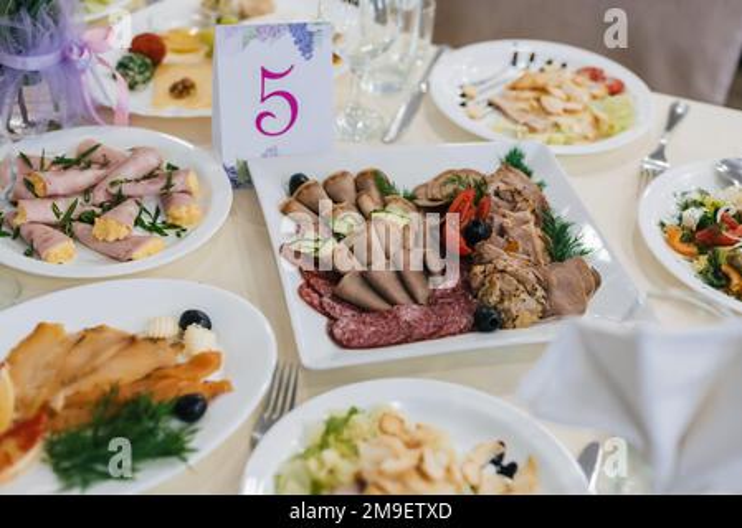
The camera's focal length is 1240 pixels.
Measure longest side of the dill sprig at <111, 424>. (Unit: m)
0.103 m
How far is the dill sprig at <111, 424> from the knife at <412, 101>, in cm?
55.7 cm
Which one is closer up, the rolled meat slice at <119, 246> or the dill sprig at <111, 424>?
the dill sprig
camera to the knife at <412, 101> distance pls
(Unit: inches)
51.0 in
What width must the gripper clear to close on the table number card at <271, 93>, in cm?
11.1 cm
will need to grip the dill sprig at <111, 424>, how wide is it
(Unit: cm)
5.8 cm
